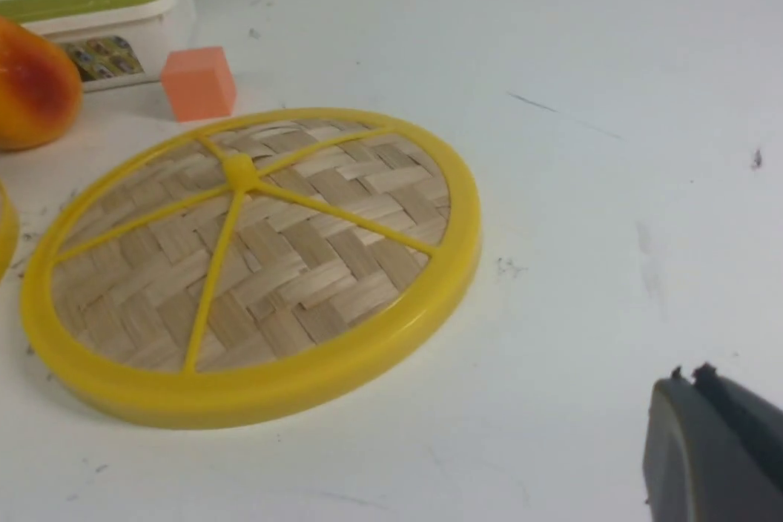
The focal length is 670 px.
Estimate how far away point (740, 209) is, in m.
0.332
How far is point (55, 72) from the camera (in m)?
0.423
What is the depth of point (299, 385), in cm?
26.3
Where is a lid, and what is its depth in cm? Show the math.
Location: (253, 268)
Edges: (29, 337), (477, 200)
Span in the image = √((477 − 29)² + (337 − 200)²) = 468 px
True span ≈ 21.0 cm
Depth = focal length × true span ÷ span in the image = 670 × 21.0 ÷ 468 = 30.1 cm
